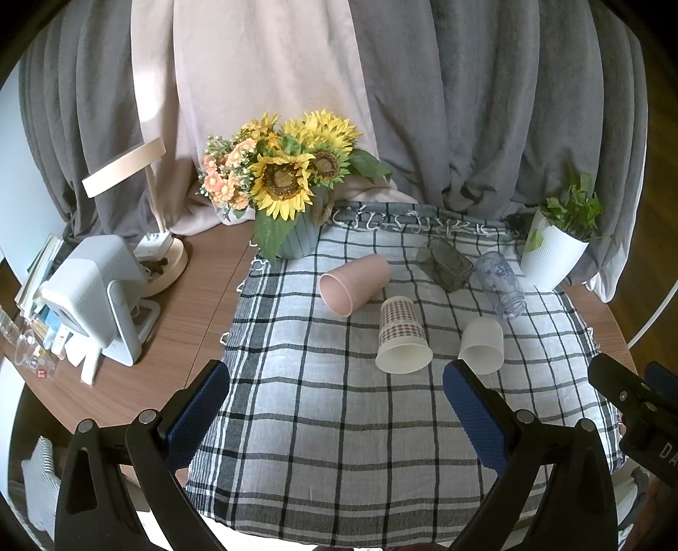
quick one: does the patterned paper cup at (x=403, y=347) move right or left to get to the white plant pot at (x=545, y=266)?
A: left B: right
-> B: right
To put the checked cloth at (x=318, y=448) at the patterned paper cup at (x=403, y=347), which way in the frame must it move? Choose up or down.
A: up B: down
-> A: up
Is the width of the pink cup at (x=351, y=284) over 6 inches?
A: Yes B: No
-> B: No
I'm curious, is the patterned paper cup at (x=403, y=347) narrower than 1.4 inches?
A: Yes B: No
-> B: No
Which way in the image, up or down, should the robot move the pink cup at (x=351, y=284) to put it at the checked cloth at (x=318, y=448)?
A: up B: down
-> B: down
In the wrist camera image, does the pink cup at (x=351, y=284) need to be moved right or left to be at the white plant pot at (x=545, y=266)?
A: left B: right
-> B: right
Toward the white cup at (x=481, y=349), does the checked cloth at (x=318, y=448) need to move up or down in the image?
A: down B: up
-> B: up
